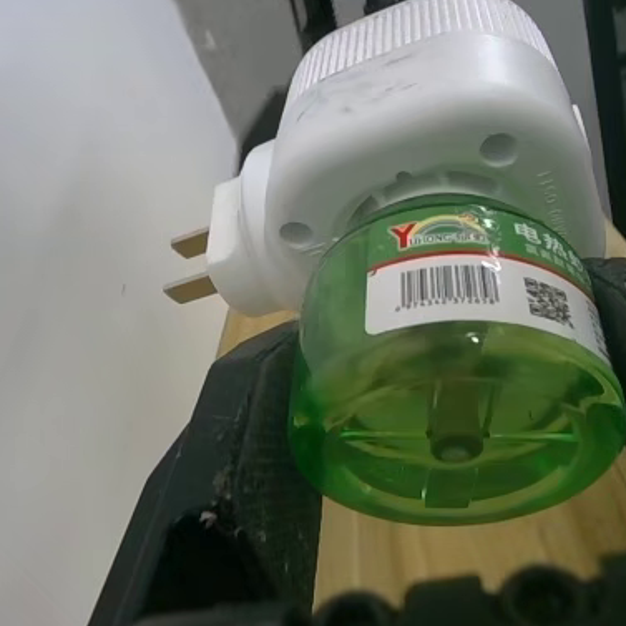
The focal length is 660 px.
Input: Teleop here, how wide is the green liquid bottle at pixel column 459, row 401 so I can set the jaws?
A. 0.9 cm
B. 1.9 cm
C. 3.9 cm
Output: C
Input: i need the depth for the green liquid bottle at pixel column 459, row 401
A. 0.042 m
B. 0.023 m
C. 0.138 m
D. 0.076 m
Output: D
